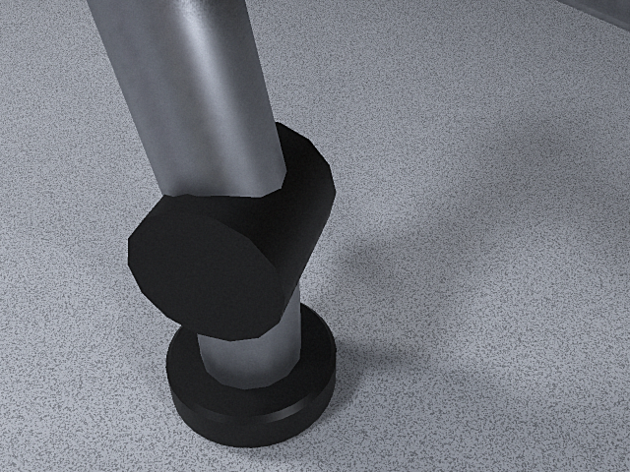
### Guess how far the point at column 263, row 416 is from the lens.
About 41.3 cm

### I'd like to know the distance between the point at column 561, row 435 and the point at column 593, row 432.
About 2.3 cm

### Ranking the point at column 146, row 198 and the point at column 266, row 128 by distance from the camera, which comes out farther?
The point at column 146, row 198

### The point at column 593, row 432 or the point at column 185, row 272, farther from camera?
The point at column 593, row 432

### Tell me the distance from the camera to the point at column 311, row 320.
About 48.0 cm

